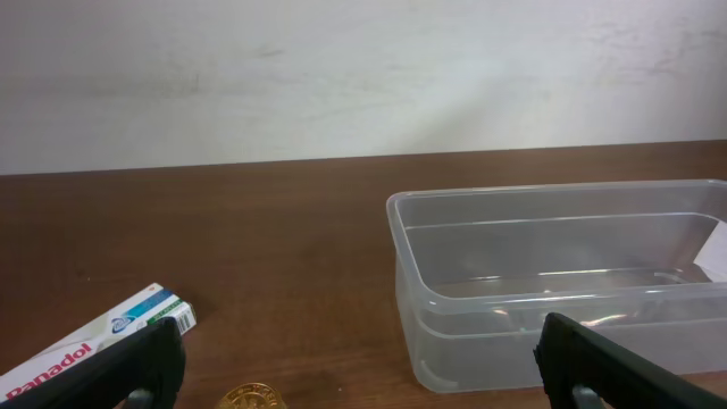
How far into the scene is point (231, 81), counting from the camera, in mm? 545 mm
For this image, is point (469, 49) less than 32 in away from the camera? yes
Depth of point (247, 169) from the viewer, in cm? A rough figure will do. 59 cm
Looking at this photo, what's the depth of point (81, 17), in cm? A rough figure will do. 48 cm
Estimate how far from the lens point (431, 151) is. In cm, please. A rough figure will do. 64 cm
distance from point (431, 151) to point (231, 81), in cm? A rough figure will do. 34 cm
